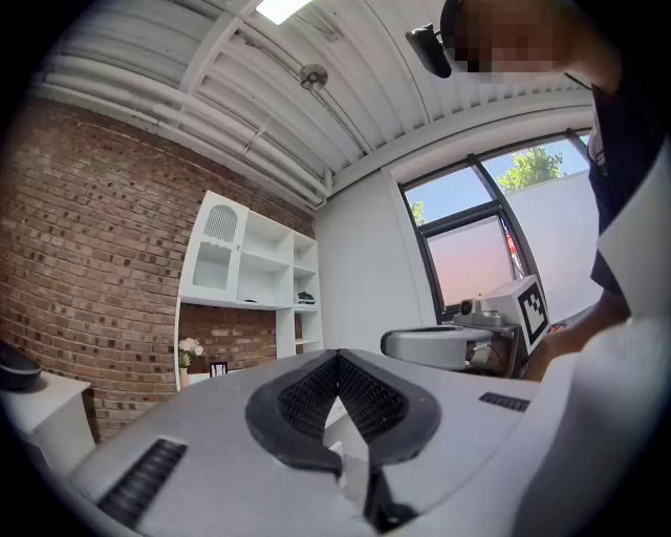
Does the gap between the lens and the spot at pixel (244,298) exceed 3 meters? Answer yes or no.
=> no
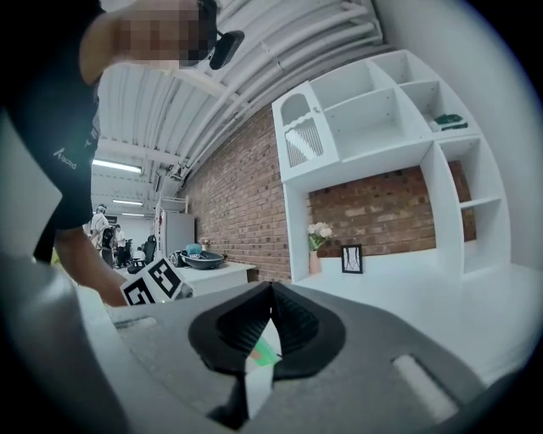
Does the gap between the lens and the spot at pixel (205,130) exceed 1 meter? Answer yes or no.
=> yes
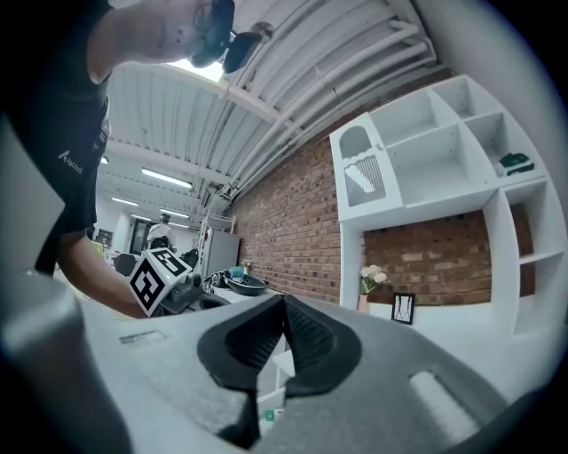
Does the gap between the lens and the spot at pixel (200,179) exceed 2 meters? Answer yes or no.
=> yes
